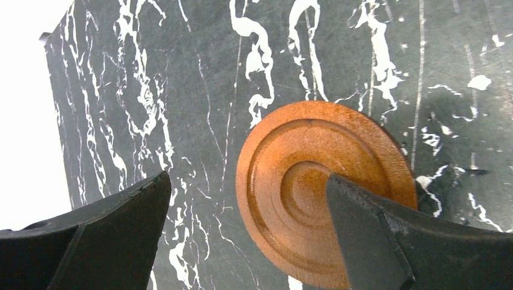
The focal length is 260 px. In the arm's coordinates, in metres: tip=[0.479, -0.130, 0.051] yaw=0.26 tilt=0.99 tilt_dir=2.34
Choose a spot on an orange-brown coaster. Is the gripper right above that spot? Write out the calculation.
Orange-brown coaster: at (315, 188)
Where the gripper would land: (271, 173)
Offset right in the image ≈ 0.029 m
Offset up in the image ≈ -0.007 m
Image right, in the arm's axes = (cos(yaw), sin(yaw)) = (cos(0.26), sin(0.26)) = (0.966, 0.257)
Image up, in the arm's axes = (-sin(yaw), cos(yaw)) = (-0.257, 0.966)
Move = offset right · image right + offset up · image up = 0.029 · (0.966, 0.257) + (-0.007) · (-0.257, 0.966) = (0.030, 0.001) m
New position = tip + move = (0.479, -0.130) + (0.030, 0.001) = (0.509, -0.129) m
Length of the move = √(0.030² + 0.001²) = 0.030 m
Lined up (within 0.02 m)? 0.030 ≥ 0.02, so no
